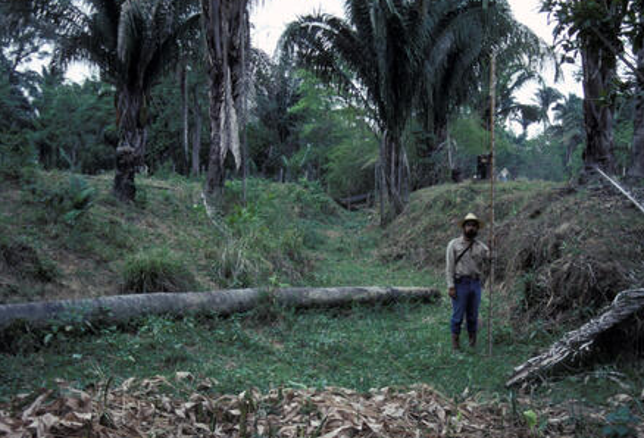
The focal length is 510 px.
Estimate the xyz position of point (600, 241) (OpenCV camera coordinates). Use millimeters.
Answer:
(3598, 295, 6320)

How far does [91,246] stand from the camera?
26.0ft

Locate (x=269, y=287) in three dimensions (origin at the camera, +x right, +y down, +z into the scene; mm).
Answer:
(-742, 994, 7498)

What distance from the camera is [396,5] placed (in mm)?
14427

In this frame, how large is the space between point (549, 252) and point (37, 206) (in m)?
8.16

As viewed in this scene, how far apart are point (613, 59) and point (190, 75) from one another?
2672 cm

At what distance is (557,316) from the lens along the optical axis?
6.02m

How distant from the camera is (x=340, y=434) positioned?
329 centimetres

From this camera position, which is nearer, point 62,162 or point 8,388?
point 8,388

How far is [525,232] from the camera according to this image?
27.4 ft

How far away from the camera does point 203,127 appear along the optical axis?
35.3m

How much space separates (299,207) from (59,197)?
1032 centimetres

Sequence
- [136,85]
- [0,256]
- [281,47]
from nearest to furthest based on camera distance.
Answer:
[0,256] < [136,85] < [281,47]

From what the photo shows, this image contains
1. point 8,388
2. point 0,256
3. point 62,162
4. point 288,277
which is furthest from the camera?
point 62,162

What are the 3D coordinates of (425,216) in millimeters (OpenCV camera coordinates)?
(2765, -56, 13385)

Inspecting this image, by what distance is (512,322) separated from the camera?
256 inches

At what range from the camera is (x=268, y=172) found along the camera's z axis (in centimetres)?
3962

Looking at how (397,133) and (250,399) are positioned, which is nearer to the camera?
(250,399)

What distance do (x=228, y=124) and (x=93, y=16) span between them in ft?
14.5

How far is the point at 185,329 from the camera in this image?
242 inches

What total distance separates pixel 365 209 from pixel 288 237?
15.0 meters

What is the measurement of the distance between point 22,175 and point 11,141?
117cm
